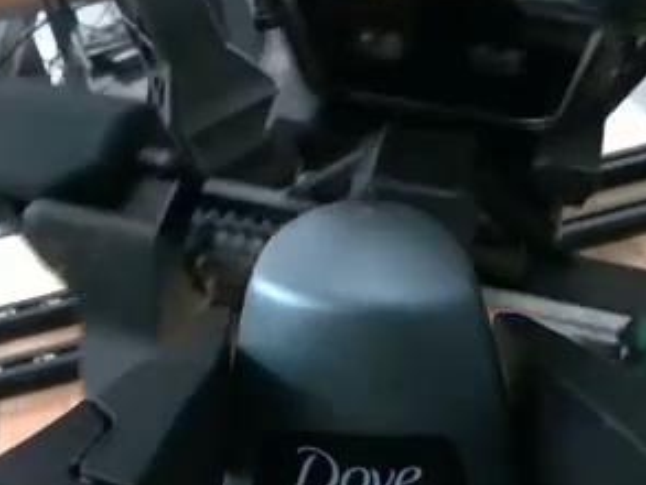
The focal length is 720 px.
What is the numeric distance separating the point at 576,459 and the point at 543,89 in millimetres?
70

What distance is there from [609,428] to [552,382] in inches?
0.49

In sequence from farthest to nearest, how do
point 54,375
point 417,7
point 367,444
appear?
1. point 54,375
2. point 417,7
3. point 367,444

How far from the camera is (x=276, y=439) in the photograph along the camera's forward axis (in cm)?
8.6

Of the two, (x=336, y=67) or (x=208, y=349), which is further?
(x=336, y=67)

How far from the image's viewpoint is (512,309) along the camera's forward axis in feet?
0.462

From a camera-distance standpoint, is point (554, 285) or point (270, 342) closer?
point (270, 342)

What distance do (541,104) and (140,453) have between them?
3.81 inches

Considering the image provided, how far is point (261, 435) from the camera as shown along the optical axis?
0.288ft

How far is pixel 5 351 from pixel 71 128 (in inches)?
14.58

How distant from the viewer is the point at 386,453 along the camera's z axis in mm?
83

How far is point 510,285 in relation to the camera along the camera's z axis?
0.475 ft

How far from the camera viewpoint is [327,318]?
0.086m

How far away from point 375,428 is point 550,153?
7.7 centimetres

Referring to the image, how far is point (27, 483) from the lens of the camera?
2.32 inches

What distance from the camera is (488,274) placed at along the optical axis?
0.474 feet

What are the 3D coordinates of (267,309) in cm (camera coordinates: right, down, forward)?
(-0.7, 0.8, 9.0)

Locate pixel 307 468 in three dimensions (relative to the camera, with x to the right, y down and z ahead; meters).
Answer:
(-0.002, 0.027, 0.084)

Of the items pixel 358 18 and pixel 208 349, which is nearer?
pixel 208 349

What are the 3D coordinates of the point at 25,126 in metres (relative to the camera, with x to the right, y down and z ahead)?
(-0.061, -0.024, 0.143)

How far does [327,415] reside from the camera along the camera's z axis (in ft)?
0.275

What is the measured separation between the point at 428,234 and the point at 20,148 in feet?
0.294

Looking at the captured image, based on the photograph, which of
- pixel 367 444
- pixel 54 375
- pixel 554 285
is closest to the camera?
pixel 367 444
